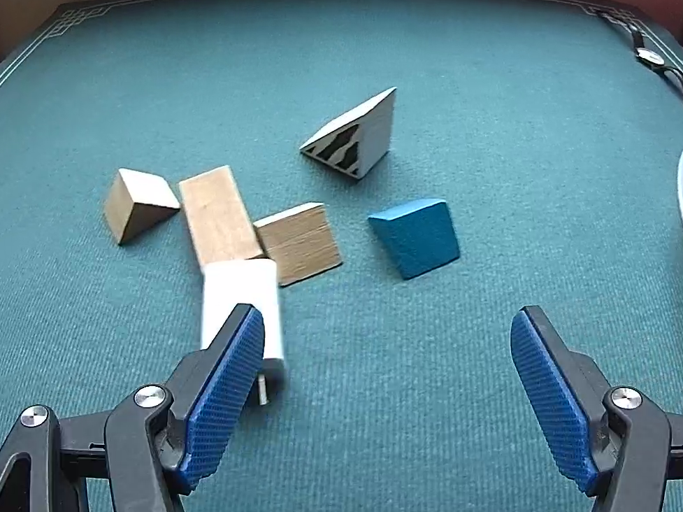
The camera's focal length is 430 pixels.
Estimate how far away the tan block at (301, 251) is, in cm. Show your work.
Actual size ~ 3.0 cm
Opposite edges: (286, 210), (311, 275)
Size in the image = sqrt((311 - 286)**2 + (275 - 210)**2) = 70 px
Distance from the camera = focal length * actual size / size in the image = 430 * 3.0 / 70 = 18.4 cm
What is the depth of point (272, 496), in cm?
11.8
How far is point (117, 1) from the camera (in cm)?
40.5
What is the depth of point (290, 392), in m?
0.146
